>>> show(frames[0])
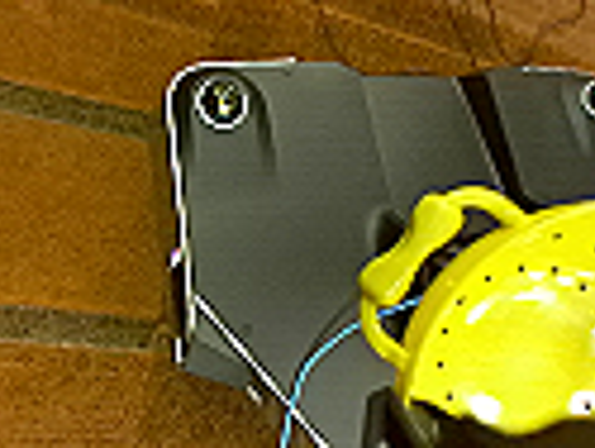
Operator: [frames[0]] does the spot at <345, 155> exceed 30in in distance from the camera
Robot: No
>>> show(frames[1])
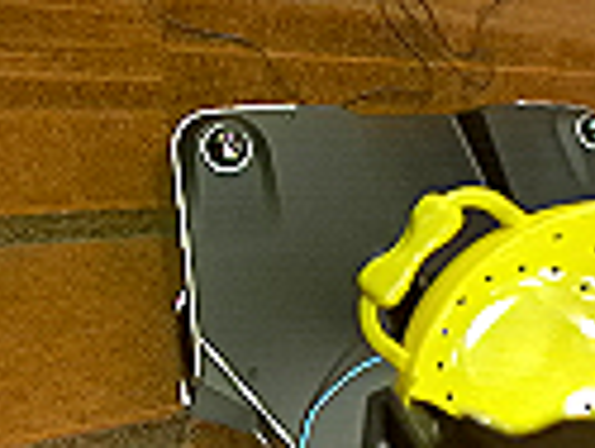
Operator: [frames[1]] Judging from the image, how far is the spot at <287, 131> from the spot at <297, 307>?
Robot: 8.0in
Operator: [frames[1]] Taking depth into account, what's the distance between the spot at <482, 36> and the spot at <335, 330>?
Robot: 35.2in
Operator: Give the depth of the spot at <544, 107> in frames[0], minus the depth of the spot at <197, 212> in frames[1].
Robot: 5.6in
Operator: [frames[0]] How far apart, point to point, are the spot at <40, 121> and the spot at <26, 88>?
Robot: 2.2in
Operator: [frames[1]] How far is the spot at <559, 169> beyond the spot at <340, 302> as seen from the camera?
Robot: 6.2in
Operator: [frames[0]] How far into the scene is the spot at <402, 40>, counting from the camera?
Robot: 34.6in
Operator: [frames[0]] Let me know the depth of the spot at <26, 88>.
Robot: 26.8in
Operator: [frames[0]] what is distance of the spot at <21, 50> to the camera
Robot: 27.0in
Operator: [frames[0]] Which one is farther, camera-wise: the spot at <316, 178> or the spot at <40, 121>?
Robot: The spot at <40, 121>
